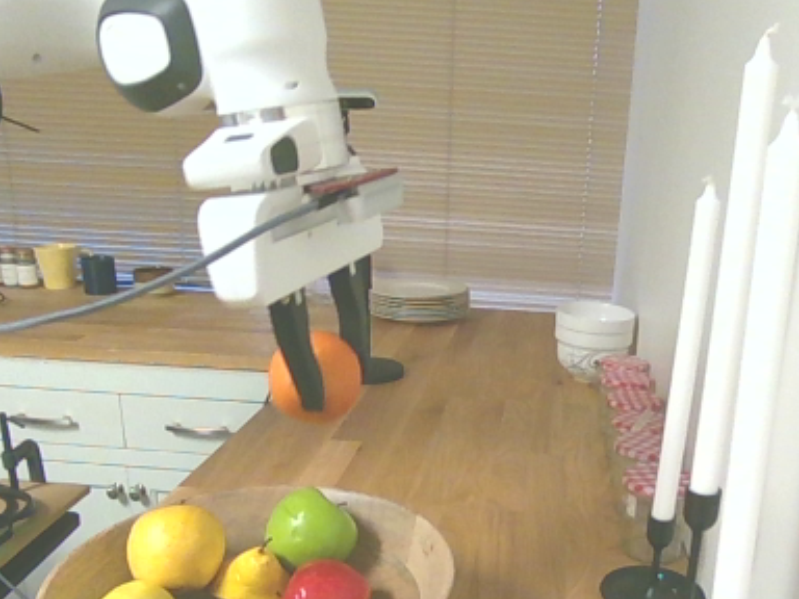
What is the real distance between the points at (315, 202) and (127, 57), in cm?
15.9
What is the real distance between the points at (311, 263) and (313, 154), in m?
0.078
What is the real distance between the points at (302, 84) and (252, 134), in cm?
5.0
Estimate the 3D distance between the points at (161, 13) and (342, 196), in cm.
17.5
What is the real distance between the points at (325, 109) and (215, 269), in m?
0.139
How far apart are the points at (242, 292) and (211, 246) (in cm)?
3.6
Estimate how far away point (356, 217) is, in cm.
66.3
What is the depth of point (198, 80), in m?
0.564
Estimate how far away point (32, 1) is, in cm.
67.2
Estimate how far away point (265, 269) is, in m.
0.547
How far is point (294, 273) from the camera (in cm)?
58.0
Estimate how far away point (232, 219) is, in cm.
52.9
